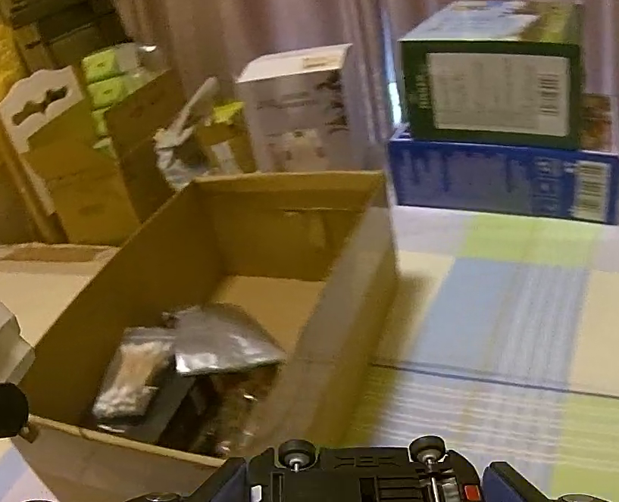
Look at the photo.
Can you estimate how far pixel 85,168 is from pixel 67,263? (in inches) About 10.5 inches
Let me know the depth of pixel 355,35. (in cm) About 165.8 centimetres
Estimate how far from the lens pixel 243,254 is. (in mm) About 634 millimetres
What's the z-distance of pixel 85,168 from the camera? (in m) About 1.309 metres
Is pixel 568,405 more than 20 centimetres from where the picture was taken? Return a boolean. True
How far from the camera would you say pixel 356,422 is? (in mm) About 443 millimetres
